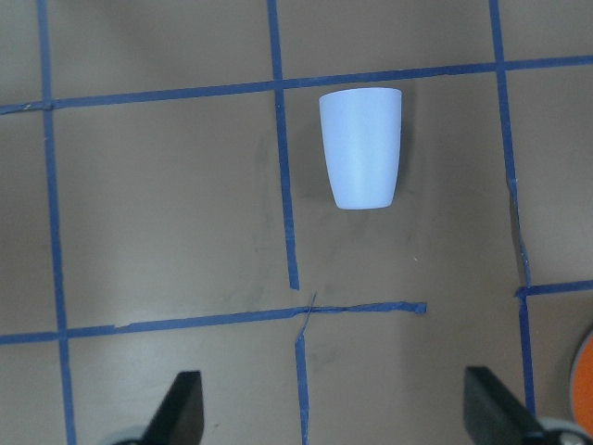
Compute the depth of pixel (x=475, y=242) in camera coordinates.

18.0 inches

Depth of pixel (x=35, y=69) from the viewer?

17.7 inches

From where this photo was taken, how far away is pixel (x=3, y=406)?

17.7 inches

Give me the range from the camera to pixel (x=562, y=108).

18.1 inches

How far apart are pixel (x=3, y=406) and pixel (x=35, y=69) in real space, point to point?

14.0 inches

dist pixel (x=475, y=242) to pixel (x=562, y=108)?

6.8 inches

